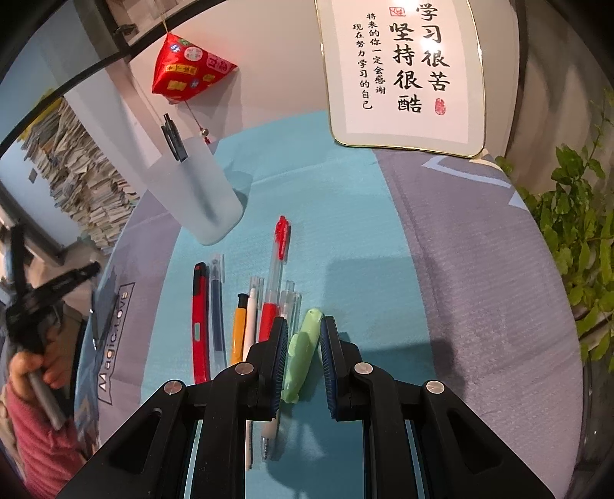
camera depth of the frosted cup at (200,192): 19.7 cm
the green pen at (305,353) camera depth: 14.8 cm
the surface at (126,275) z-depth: 26.2 cm
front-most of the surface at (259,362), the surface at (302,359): the surface at (259,362)
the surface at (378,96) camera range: 21.5 cm
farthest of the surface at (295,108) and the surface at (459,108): the surface at (295,108)
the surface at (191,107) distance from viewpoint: 50.3 cm
